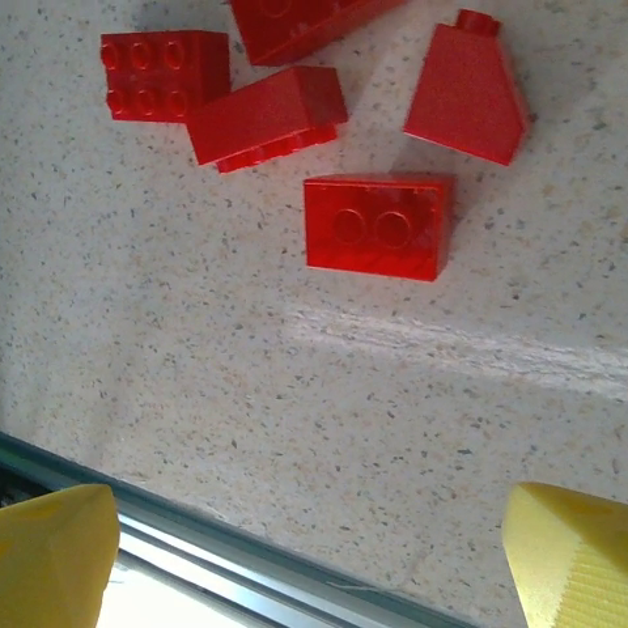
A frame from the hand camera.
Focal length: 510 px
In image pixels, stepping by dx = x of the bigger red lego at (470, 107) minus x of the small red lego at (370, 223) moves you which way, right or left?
Right
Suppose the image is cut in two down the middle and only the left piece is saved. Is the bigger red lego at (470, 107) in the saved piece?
No
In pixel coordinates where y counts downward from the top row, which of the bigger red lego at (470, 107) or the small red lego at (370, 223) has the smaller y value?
The bigger red lego
